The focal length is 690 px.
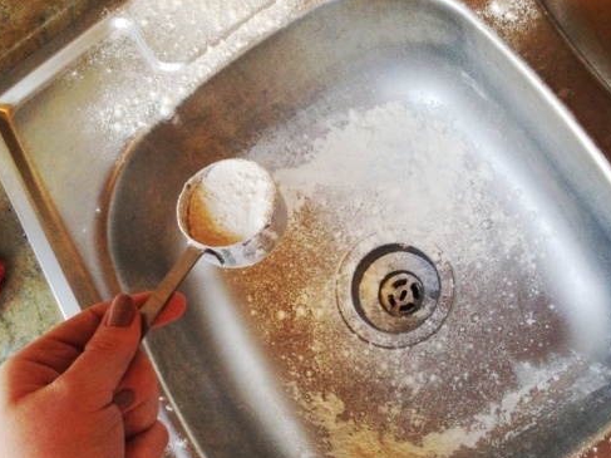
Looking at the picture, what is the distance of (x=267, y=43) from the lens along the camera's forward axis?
802 millimetres

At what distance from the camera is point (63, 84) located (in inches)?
32.6

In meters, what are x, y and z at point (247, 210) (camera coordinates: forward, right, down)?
(0.78, -0.07, -0.02)

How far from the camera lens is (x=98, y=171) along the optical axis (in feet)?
2.65

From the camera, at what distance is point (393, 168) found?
34.5 inches

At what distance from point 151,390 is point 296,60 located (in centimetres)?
42

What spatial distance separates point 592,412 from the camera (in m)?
0.72

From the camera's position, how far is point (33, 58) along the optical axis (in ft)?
2.75

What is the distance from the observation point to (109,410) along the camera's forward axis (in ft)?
1.99

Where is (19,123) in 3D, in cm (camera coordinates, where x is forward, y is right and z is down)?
(83, -34, -13)

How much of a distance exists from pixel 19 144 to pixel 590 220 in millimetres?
663

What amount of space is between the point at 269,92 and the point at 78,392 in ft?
1.45

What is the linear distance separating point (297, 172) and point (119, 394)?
371 mm

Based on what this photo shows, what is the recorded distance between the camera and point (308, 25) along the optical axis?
2.63ft

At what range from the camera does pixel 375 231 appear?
87 centimetres

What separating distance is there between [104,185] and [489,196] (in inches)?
18.2

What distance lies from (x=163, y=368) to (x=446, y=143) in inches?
17.3

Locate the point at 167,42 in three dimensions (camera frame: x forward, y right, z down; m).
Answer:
(0.81, -0.16, -0.22)
